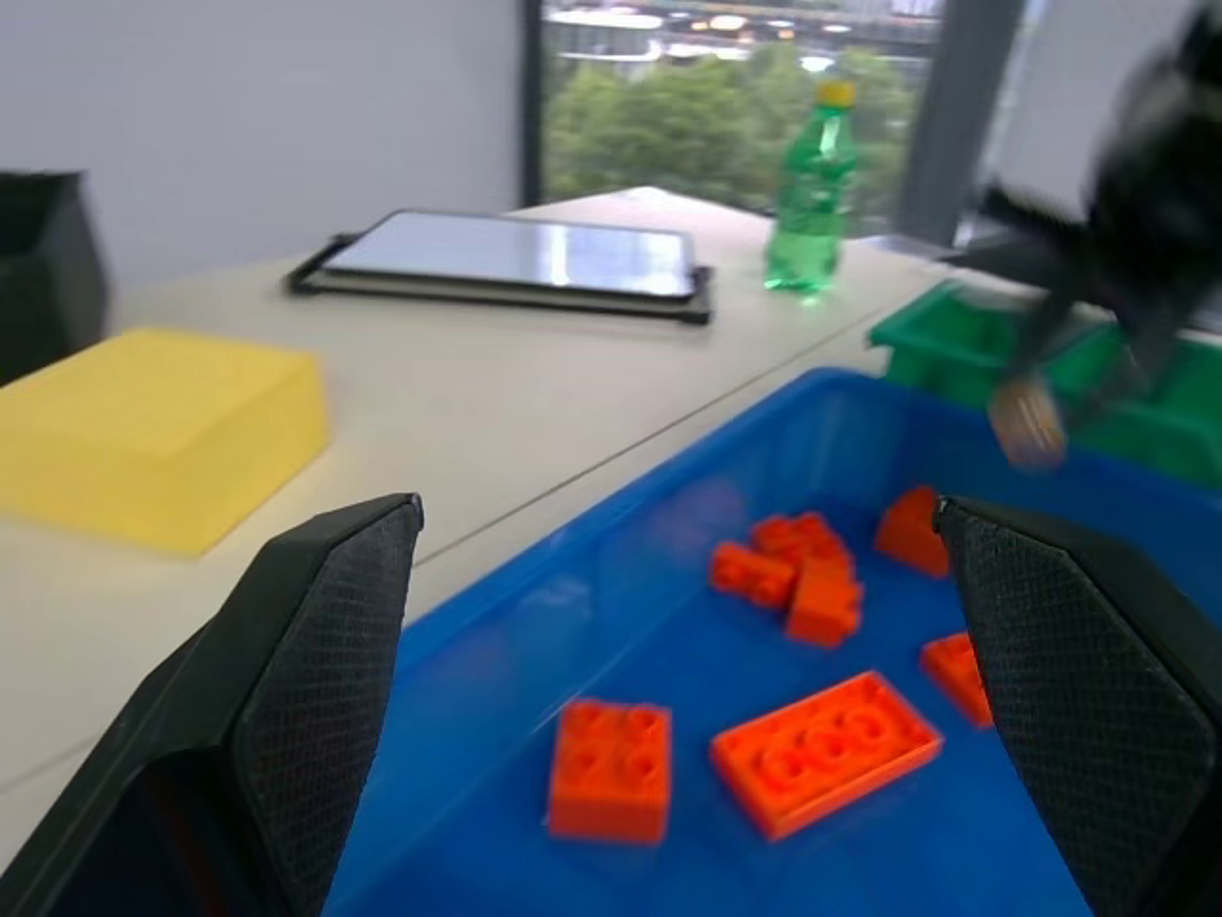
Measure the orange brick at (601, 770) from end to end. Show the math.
Actual size ~ 3.1 cm
Edges: (554, 766), (670, 777)
Apparent size = sqrt((670 - 554)**2 + (777 - 766)**2) = 117 px
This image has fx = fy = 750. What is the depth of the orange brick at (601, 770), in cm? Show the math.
Depth = focal length * actual size / apparent size = 750 * 3.1 / 117 = 19.9 cm
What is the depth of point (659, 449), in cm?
39.1
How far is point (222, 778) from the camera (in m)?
0.056
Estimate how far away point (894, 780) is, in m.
0.225
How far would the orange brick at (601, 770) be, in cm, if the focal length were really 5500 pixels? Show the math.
Depth = focal length * actual size / apparent size = 5500 * 3.1 / 117 = 145.7 cm
